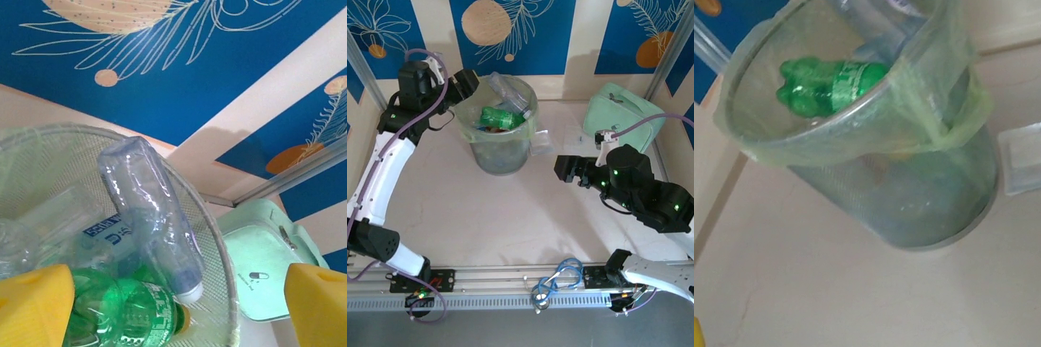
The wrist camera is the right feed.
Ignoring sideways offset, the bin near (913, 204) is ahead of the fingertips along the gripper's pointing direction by 30.6 centimeters.
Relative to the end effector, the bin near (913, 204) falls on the right.
